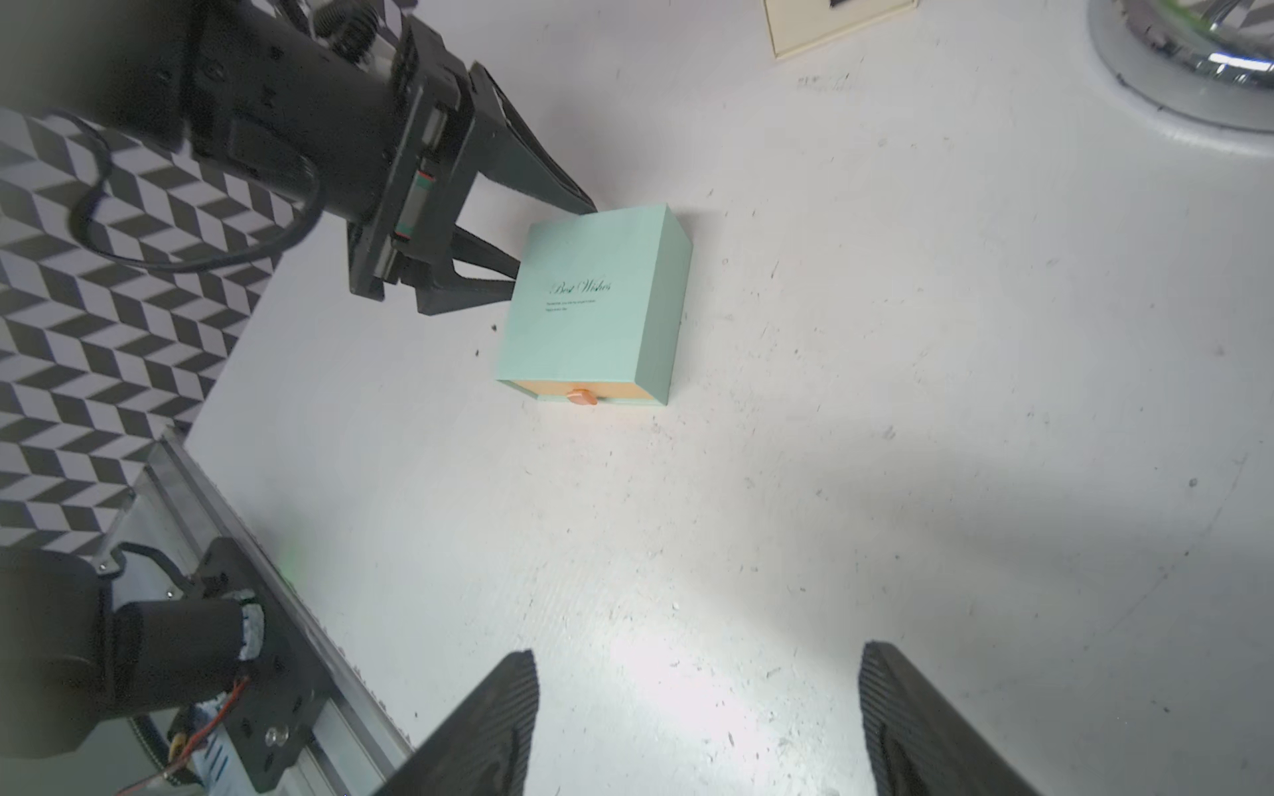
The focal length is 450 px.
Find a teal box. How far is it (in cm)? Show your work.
Pixel: (599, 291)
Edges: (579, 403), (610, 211)
Span in the image = √((610 − 579)² + (403 − 211)²) = 194 px
True span ≈ 9.9 cm
Distance = focal length × true span ÷ span in the image = 450 × 9.9 ÷ 194 = 23.0 cm
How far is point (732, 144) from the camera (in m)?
0.258
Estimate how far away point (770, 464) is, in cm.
20.3
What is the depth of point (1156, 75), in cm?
17.1
